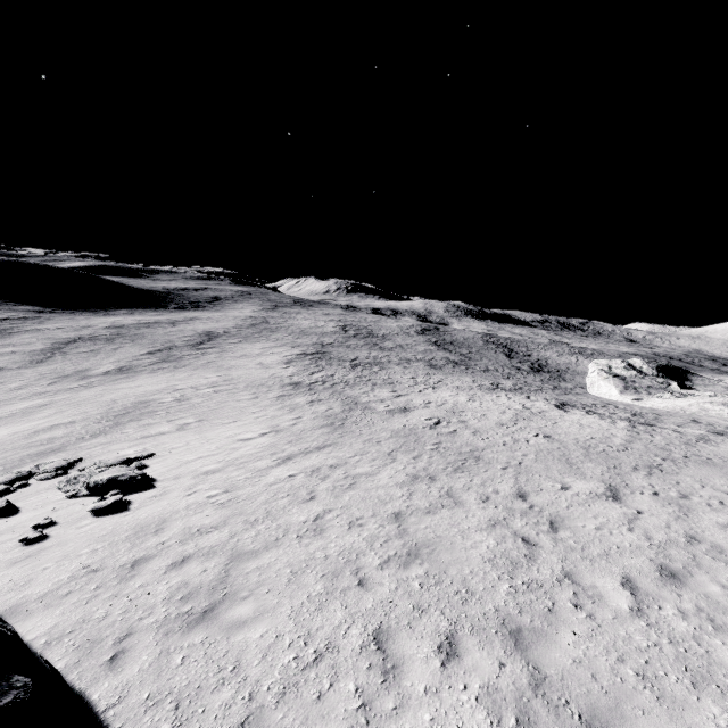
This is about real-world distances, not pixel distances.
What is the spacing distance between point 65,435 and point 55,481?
9.72 m

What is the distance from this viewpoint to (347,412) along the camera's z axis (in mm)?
24031

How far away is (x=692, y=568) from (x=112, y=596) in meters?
11.8

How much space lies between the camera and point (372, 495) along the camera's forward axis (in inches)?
437

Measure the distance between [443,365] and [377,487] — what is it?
44.7m

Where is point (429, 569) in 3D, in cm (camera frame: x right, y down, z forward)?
(135, 425, 753)

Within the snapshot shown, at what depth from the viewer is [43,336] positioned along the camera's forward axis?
181 feet

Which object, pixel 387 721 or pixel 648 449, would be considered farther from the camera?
pixel 648 449

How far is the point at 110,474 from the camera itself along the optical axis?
13.2m

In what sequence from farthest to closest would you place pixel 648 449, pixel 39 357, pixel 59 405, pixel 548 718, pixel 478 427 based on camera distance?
pixel 39 357 → pixel 59 405 → pixel 478 427 → pixel 648 449 → pixel 548 718

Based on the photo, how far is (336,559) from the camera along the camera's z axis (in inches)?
314

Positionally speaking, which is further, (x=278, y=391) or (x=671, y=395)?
(x=671, y=395)

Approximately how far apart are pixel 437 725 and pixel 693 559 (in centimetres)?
711

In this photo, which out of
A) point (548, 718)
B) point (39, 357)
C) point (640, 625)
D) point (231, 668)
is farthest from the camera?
point (39, 357)

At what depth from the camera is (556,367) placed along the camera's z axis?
221ft

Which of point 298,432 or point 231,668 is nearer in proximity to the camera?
point 231,668

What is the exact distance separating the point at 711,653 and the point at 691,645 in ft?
0.76

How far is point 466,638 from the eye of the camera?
580 centimetres

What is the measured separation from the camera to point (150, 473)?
14367mm

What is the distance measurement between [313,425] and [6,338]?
59.2 metres

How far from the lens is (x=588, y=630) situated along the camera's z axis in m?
5.96

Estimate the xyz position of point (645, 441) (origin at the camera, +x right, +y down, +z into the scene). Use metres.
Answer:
(13.98, 3.87, 18.08)

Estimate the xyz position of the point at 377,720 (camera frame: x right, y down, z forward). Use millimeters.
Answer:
(166, 4535, 4629)
